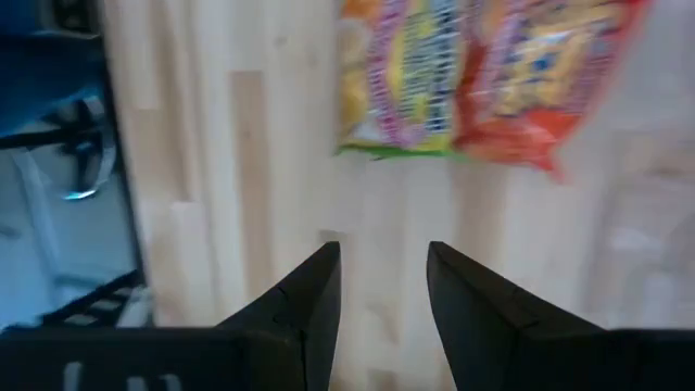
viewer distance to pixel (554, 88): 9.1 in
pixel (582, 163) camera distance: 10.8 in
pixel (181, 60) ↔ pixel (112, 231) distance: 66.3 in
